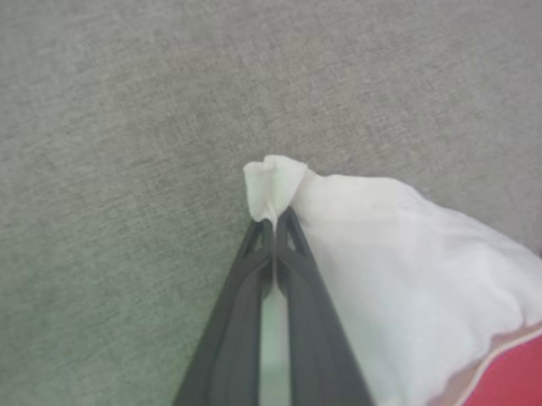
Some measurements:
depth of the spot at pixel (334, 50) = 117 mm
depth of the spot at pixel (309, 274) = 74 mm
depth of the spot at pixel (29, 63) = 105 mm
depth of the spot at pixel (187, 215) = 107 mm
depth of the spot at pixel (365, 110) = 118 mm
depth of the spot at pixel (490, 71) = 128 mm
